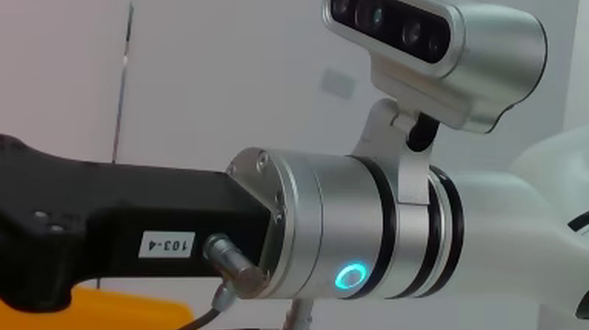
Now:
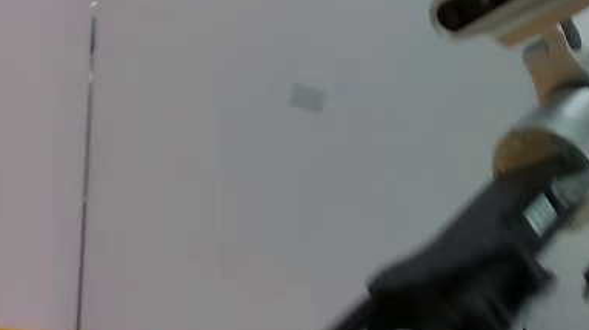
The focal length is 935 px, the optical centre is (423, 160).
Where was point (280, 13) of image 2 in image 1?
[317, 0]
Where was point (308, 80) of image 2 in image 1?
[340, 68]
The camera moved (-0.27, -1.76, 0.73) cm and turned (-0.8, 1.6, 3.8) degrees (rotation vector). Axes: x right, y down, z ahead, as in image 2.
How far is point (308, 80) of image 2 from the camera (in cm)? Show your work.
In image 1: (340, 68)
Lens distortion: small
With the camera's turn undone = (340, 68) rotated by (0.8, -1.6, -3.8) degrees = (307, 61)
Shift in y = 61 − 80 = -19 px
Pixels from centre = 61 − 160 = -99 px
Depth = (focal length × move down − pixels from centre × move ahead) ÷ shift = (935 × (-1.76) − (-99) × 0.73) ÷ (-19) = (-1645.6 − (-72.27)) ÷ (-19) = -1573.33 ÷ (-19) = 82.8 cm
